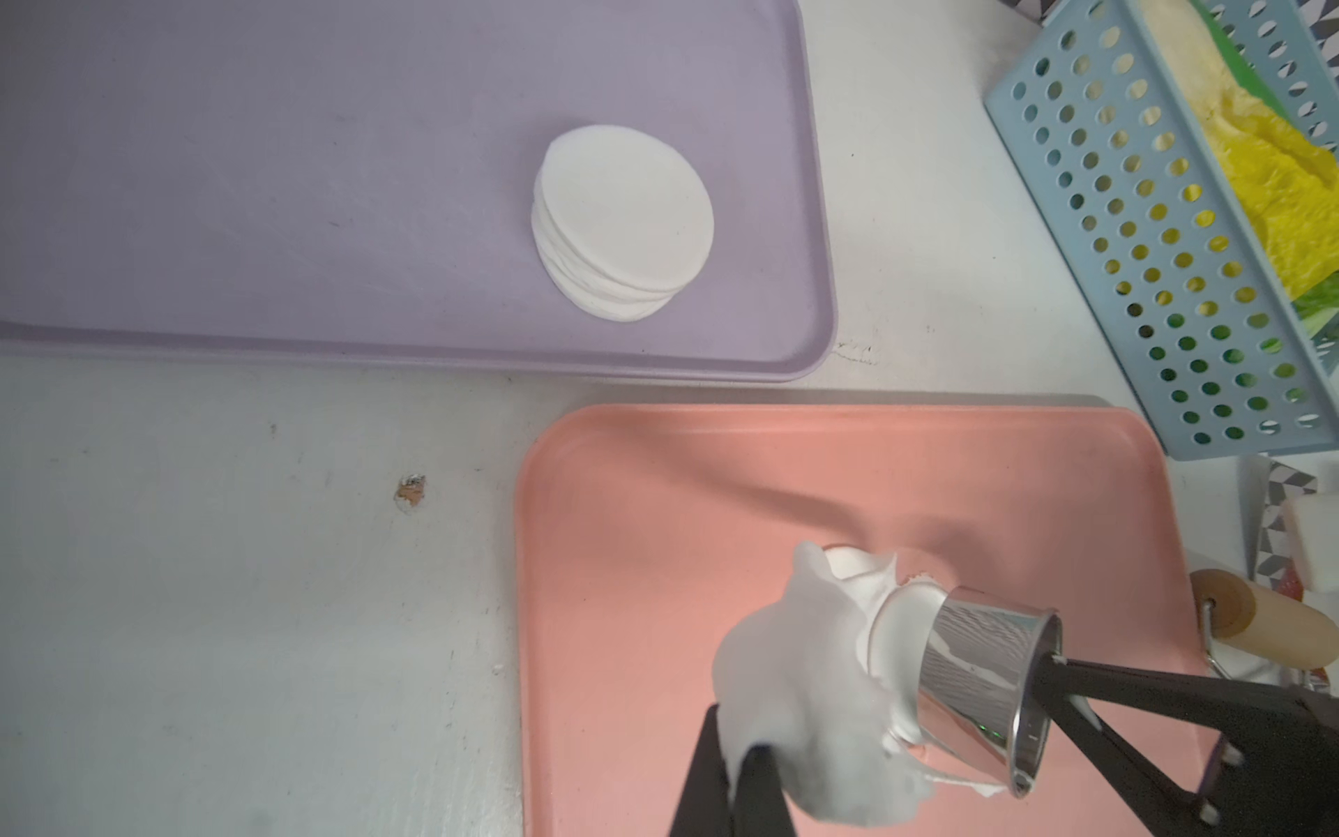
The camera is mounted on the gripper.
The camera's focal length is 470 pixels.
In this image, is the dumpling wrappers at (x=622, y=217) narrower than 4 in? yes
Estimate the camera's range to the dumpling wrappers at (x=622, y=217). 184 mm
